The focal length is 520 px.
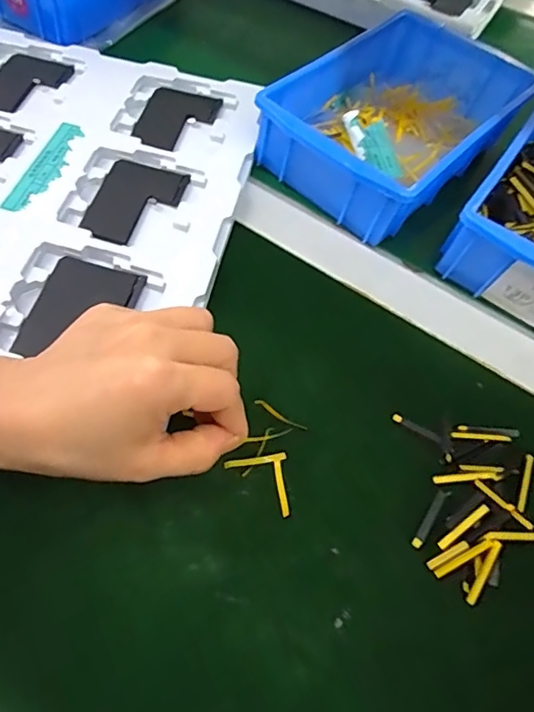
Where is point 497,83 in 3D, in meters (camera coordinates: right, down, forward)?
(0.187, -0.228, 0.439)

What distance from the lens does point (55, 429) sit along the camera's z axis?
221mm

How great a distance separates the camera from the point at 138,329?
23.7 centimetres

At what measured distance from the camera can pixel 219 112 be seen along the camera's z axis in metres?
0.42

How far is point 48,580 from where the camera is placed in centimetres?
25.8

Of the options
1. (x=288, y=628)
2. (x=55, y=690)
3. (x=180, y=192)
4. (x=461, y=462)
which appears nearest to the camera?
(x=55, y=690)

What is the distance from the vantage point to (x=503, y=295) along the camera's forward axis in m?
0.37

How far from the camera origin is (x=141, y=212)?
0.36 meters

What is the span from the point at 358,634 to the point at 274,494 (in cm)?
7.0

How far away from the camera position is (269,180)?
16.04 inches

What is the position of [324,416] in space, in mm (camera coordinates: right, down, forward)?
(30, 31, 321)

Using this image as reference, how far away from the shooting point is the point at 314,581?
11.09 inches

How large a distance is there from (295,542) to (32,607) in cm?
13.1

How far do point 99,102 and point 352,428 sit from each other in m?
0.32

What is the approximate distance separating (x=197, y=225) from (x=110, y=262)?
6.7cm

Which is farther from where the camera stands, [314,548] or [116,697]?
[314,548]

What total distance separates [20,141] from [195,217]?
0.518 feet

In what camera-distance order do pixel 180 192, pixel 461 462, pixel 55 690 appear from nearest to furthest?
pixel 55 690 < pixel 461 462 < pixel 180 192

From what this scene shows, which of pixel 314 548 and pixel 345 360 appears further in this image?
pixel 345 360

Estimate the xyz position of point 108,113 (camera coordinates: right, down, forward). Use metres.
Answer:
(-0.130, -0.199, 0.390)

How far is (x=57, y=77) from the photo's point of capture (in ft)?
1.36

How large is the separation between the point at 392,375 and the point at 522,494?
8.8 centimetres

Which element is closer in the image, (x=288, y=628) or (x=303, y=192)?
(x=288, y=628)
